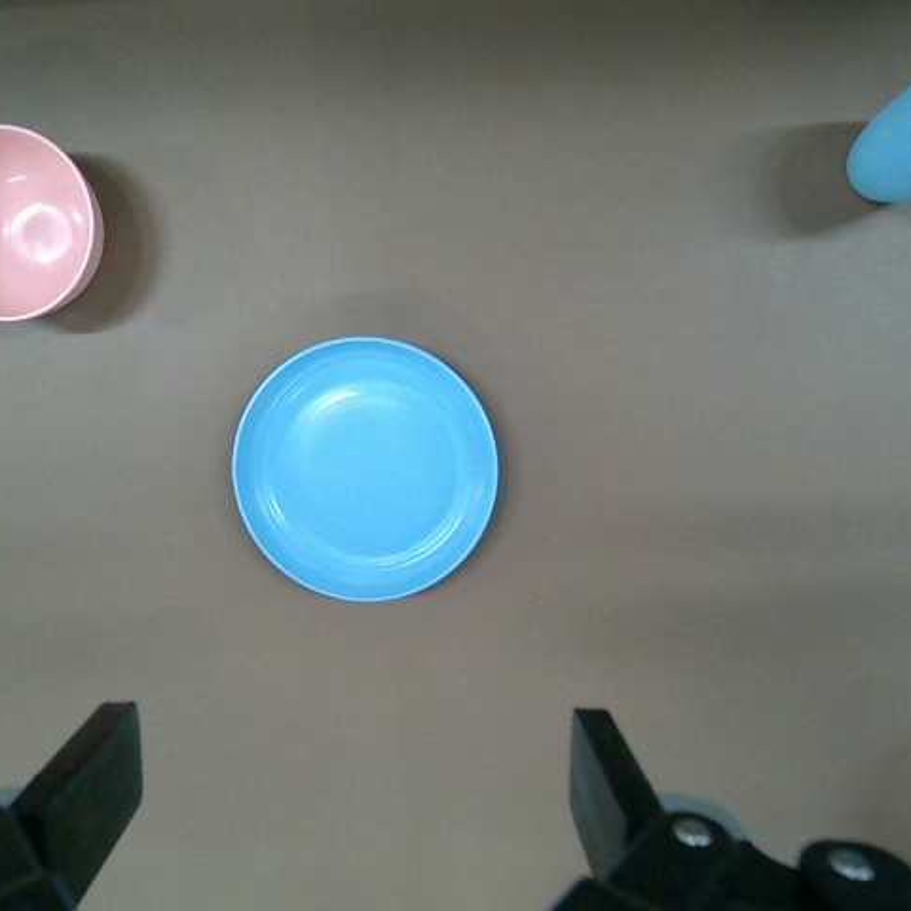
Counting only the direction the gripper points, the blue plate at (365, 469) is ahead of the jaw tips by 15.9 in.
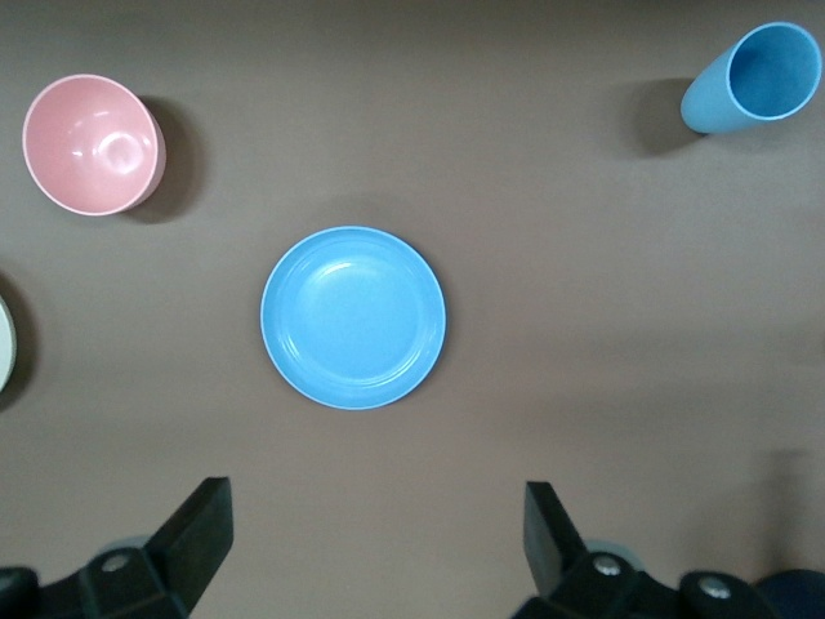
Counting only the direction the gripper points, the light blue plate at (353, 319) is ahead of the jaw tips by 15.4 in.
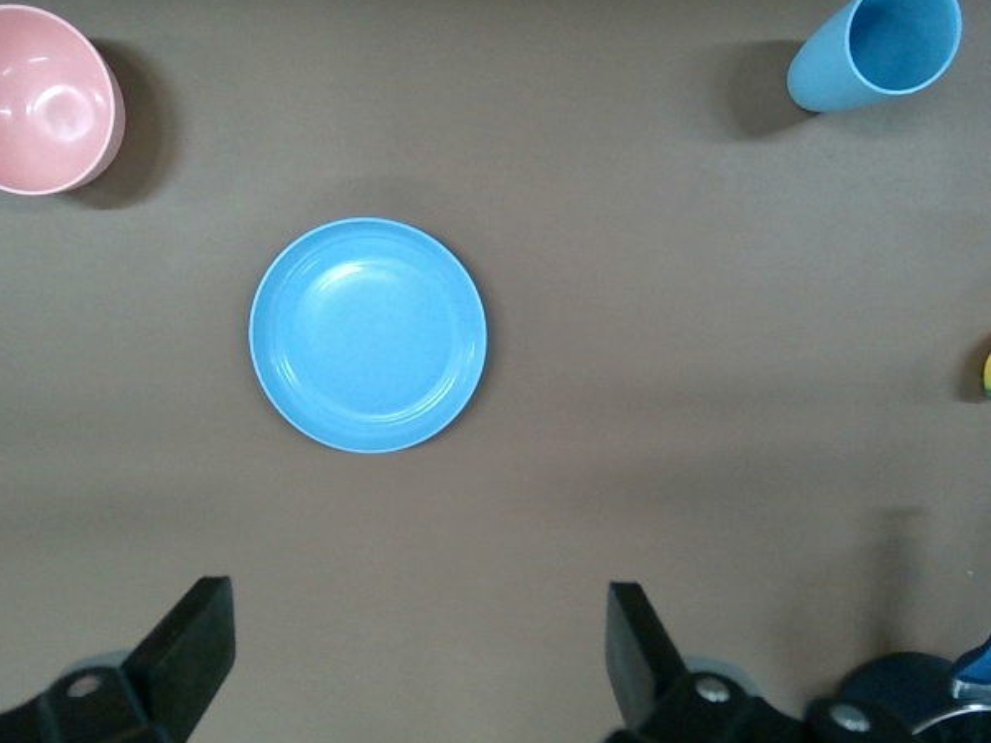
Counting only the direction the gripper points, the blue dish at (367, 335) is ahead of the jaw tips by 15.6 in.
